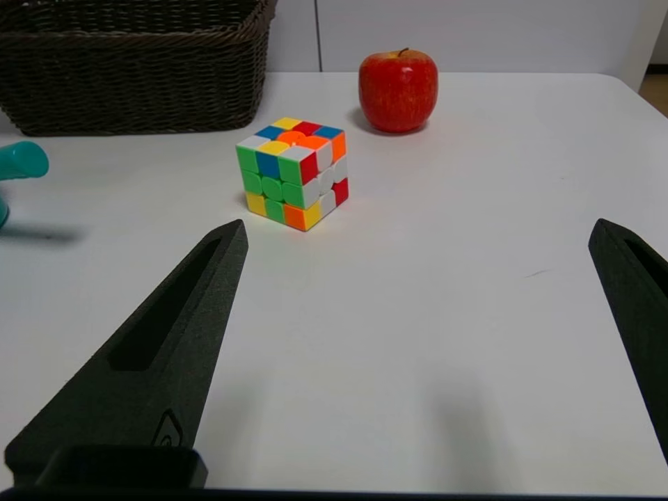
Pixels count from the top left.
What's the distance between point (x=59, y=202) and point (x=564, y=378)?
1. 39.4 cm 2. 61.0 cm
1
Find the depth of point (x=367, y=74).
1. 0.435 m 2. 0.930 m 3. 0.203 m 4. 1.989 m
1
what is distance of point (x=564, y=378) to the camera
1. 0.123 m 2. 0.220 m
2
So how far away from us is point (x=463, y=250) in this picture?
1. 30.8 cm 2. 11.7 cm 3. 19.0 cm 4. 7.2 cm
1
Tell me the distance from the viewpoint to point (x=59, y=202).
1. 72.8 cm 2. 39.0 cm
2
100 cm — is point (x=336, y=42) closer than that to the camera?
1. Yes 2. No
1
